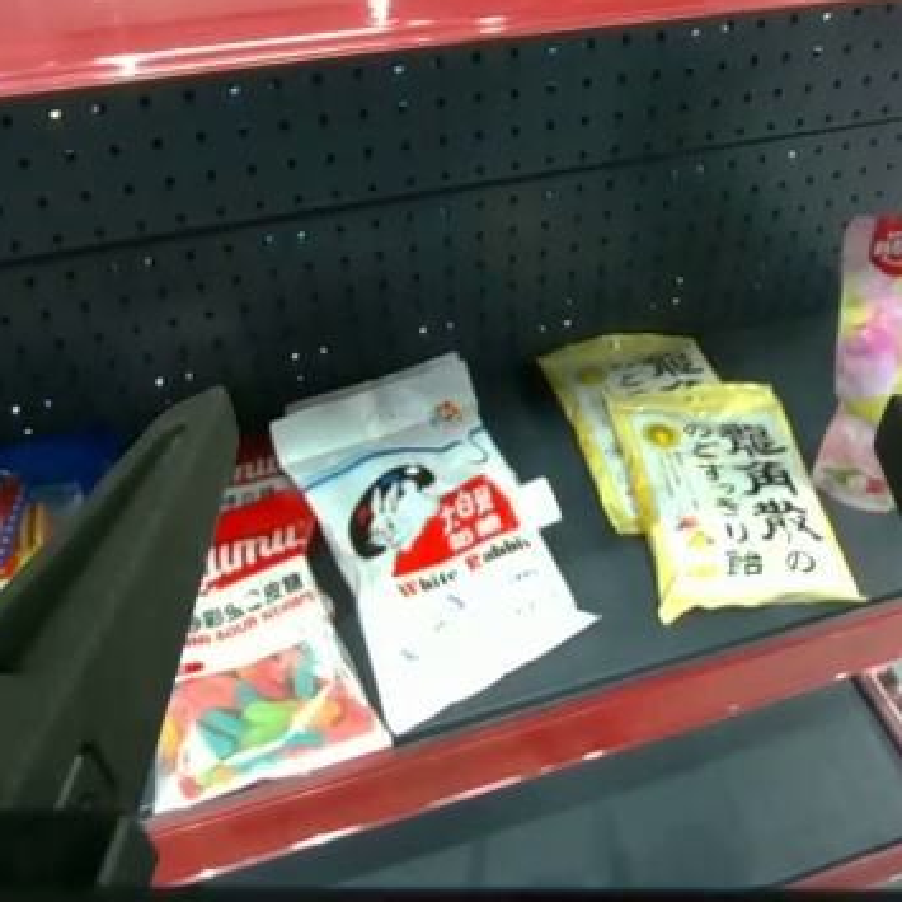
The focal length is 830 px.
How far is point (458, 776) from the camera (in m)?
0.488
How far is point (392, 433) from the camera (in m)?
0.568
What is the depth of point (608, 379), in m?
0.651
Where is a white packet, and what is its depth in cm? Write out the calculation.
Pixel: (390, 458)
Opposite edges: (352, 394), (496, 680)
Apparent size = √((496 - 352)² + (680 - 394)²) = 320 px
Real size ≈ 21.5 cm
Depth = focal length · real size / apparent size = 830 · 21.5 / 320 = 55.8 cm
